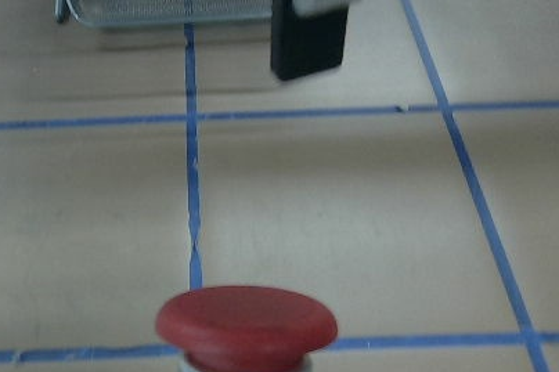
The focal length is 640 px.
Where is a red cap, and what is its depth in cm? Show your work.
Position in the image: (241, 332)
Opposite edges: (159, 333), (336, 333)
Apparent span = 336 - 159 = 177 px
True span ~ 3.7 cm
Depth = focal length * true span / apparent span = 640 * 3.7 / 177 = 13.4 cm
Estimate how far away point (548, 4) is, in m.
0.695
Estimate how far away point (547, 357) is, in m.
0.454
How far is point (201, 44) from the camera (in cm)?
67.3
